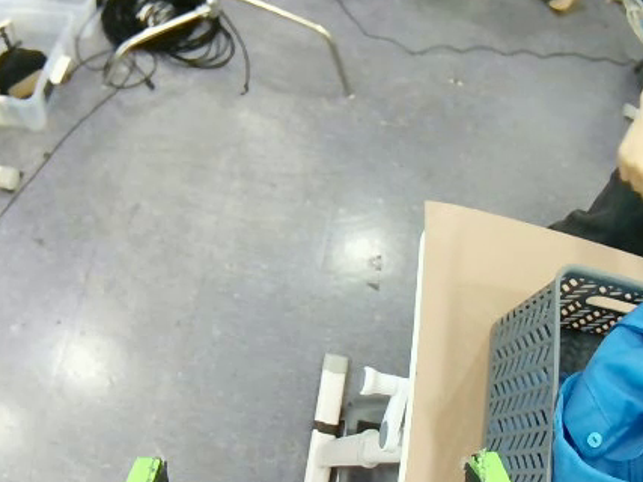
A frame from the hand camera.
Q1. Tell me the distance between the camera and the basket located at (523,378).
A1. ~0.43 metres

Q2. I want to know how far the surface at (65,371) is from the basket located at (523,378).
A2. ~1.13 metres

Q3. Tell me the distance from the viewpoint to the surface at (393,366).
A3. ~1.38 metres

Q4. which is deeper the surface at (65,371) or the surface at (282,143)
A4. The surface at (282,143)

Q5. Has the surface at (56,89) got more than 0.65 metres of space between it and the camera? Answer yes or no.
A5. Yes

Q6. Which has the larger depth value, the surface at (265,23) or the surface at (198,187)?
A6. The surface at (265,23)

